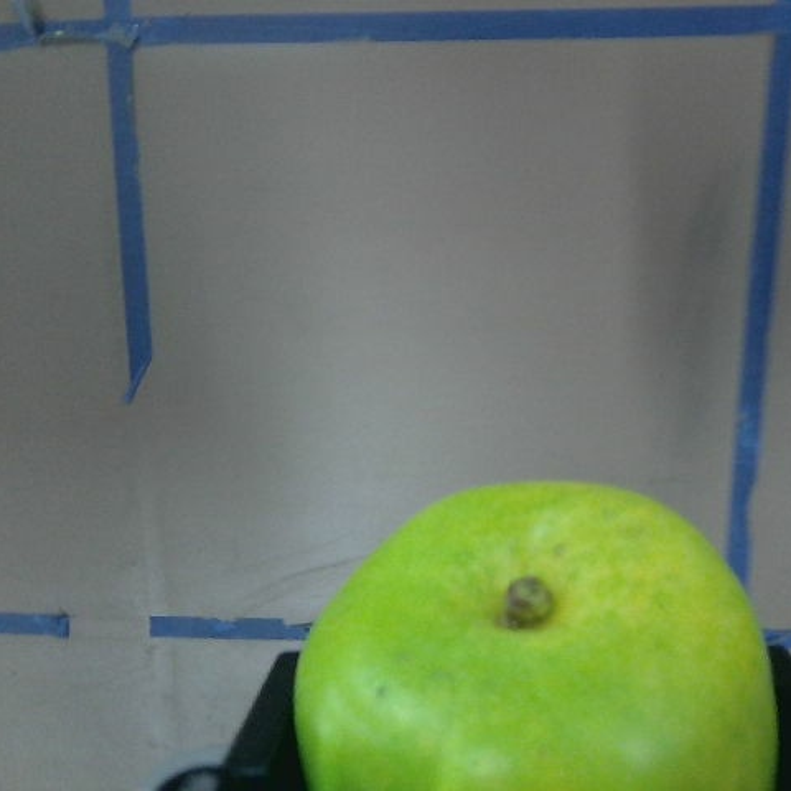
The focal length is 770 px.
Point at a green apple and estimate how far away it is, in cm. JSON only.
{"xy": [546, 635], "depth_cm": 12.5}
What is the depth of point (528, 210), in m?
0.288
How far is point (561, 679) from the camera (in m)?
0.119
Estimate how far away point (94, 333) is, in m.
0.305
